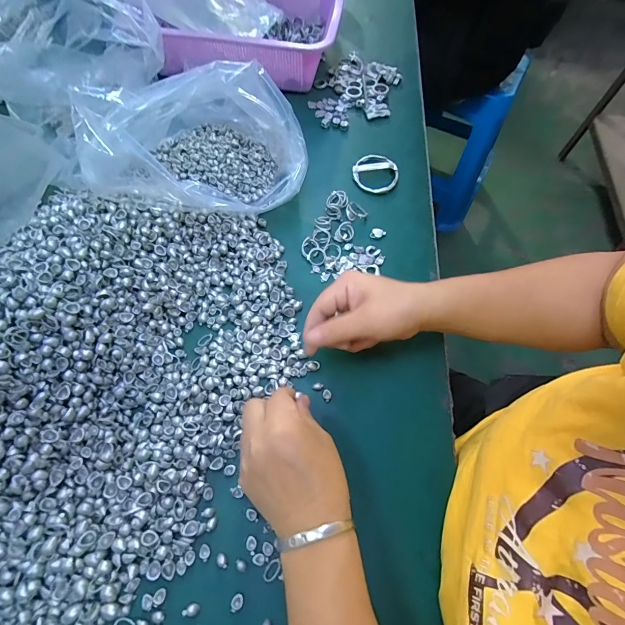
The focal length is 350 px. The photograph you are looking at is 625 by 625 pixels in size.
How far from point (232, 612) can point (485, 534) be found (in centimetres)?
19.1

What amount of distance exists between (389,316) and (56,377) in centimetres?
28.6

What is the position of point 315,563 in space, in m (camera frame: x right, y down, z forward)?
(0.002, 0.157, 0.221)

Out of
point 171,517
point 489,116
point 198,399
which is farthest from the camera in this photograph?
point 489,116

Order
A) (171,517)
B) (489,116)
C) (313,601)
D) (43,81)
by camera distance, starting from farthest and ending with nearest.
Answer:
1. (489,116)
2. (43,81)
3. (171,517)
4. (313,601)

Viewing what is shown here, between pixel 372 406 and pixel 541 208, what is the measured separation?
152.1 centimetres

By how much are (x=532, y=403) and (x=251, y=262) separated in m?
0.29

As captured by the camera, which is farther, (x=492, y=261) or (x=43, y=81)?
(x=492, y=261)

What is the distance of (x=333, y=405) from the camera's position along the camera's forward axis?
33.5cm

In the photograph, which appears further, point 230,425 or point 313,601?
point 230,425

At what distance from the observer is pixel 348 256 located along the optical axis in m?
0.41

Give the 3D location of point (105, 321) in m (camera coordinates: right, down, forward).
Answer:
(-0.192, 0.009, 0.326)

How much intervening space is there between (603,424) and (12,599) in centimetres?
39.6

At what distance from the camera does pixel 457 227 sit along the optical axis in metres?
1.29

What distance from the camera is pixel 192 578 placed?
26.9 cm

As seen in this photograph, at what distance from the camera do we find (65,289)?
0.31 m

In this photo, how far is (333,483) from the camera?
9.78 inches

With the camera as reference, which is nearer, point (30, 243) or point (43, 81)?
point (30, 243)

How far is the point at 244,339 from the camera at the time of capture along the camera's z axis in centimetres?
35.6

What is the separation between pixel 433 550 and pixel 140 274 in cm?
36.2

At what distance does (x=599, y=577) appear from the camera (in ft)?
0.51

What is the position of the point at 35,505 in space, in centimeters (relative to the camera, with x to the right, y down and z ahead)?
(-21.1, 14.7, 26.8)

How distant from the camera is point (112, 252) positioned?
34.2 centimetres
